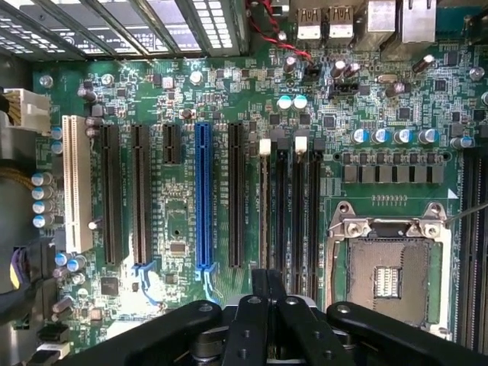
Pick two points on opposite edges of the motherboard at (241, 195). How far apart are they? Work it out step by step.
Actual size ~ 26.4 cm
Endpoints: (52, 201), (462, 189)
Size in pixels = sqrt((462 - 52)**2 + (201 - 189)**2) = 410 px
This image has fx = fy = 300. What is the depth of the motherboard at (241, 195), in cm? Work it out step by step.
Depth = focal length * actual size / size in pixels = 300 * 26.4 / 410 = 19.3 cm
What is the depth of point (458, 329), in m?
0.188
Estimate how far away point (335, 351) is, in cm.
7.5
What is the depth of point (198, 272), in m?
0.186
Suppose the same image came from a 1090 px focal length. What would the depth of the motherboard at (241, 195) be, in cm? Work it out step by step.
Depth = focal length * actual size / size in pixels = 1090 * 26.4 / 410 = 70.2 cm
